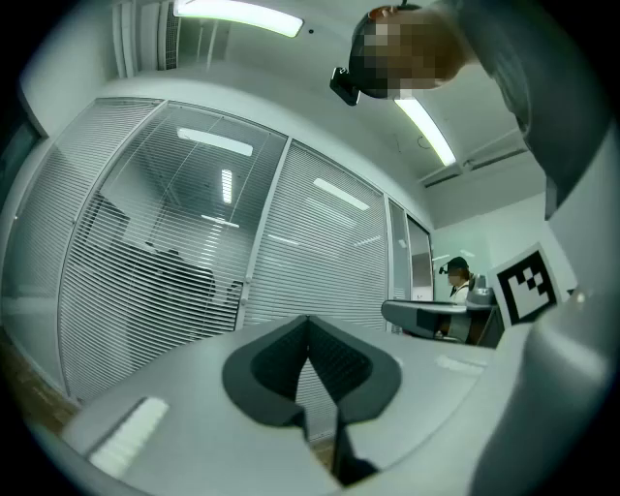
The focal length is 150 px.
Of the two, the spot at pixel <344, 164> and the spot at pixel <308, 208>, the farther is the spot at pixel <344, 164>.
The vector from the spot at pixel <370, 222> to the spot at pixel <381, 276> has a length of 53 cm.
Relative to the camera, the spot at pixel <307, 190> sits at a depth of 108 cm.
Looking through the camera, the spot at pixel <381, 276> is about 125 cm away.
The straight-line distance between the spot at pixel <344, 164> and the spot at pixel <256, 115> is 98 cm.
